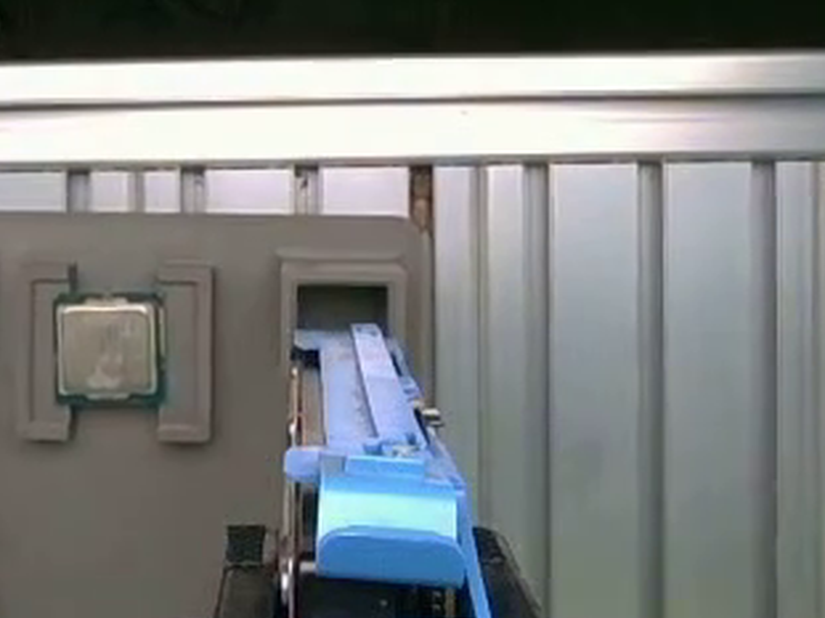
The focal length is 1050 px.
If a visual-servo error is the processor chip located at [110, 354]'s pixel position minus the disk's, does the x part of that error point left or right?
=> left
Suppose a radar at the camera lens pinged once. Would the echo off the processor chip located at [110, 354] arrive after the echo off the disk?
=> yes
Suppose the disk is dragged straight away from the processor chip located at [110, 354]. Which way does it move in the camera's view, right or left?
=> right
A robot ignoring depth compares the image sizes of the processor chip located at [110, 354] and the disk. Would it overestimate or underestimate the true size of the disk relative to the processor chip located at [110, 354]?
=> overestimate
